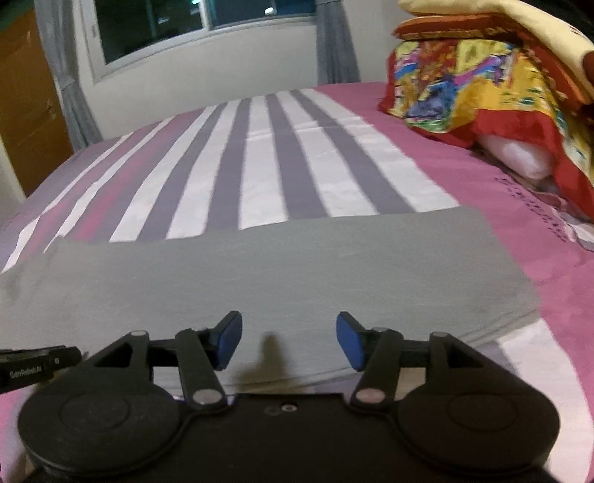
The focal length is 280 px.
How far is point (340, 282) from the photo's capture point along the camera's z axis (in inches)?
9.36

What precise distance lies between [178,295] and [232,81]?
1804 millimetres

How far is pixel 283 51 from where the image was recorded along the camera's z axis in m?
1.486

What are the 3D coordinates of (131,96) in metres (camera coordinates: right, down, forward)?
(-1.130, -1.096, 1.477)

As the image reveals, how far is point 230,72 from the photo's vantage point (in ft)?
5.018

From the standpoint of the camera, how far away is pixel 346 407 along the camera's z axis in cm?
5.3

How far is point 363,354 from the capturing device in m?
0.096

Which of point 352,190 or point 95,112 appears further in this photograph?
point 95,112

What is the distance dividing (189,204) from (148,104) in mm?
1740

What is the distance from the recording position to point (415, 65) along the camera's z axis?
0.526 m

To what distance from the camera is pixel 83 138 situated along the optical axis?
1436mm

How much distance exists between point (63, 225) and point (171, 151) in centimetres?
32.5

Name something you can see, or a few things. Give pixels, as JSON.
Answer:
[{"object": "window", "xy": [185, 26]}]

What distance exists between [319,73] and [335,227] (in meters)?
1.750

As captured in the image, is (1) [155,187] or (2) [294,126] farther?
(2) [294,126]

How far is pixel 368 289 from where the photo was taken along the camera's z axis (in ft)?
0.743

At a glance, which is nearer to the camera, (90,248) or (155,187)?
(90,248)

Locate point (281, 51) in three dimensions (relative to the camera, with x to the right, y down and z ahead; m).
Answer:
(-0.070, -1.338, 1.490)
